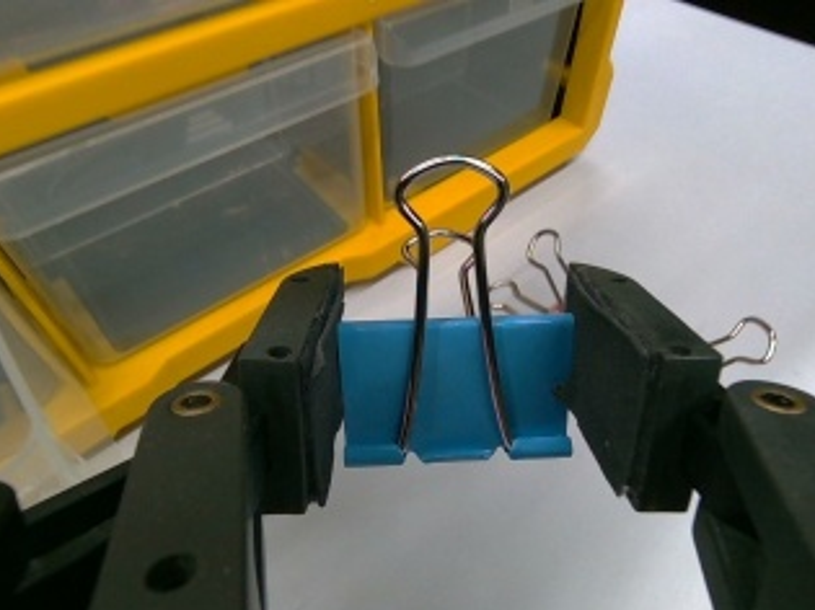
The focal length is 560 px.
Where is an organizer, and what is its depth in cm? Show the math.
Location: (156, 210)
Opposite edges: (21, 270), (357, 150)
Size in the image = √((357 − 21)² + (270 − 150)²) = 357 px
Real size ≈ 11.1 cm
Depth = focal length × real size / size in the image = 560 × 11.1 / 357 = 17.4 cm
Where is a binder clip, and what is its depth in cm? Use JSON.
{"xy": [456, 381], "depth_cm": 9.6}
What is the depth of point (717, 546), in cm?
6.8
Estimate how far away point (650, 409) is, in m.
0.08
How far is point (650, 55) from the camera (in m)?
0.38
